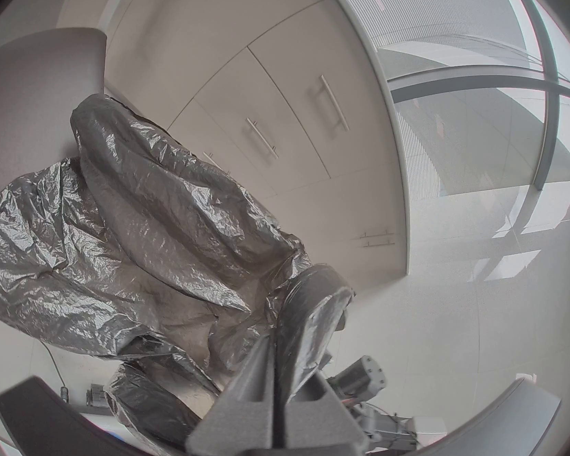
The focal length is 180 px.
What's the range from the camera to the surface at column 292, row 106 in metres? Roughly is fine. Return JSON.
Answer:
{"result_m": 0.41}
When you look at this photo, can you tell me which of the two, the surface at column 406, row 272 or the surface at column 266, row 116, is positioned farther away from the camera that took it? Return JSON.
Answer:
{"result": "surface at column 406, row 272"}
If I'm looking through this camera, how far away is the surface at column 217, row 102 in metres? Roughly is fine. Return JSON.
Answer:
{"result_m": 0.43}
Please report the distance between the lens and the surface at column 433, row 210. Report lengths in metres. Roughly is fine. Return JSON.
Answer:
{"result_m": 1.04}
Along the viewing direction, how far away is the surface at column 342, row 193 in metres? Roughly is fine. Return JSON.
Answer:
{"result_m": 0.61}
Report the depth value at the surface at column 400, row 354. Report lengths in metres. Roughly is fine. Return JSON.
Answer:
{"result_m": 0.69}
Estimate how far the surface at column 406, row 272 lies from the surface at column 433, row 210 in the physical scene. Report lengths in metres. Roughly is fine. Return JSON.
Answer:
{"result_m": 0.52}
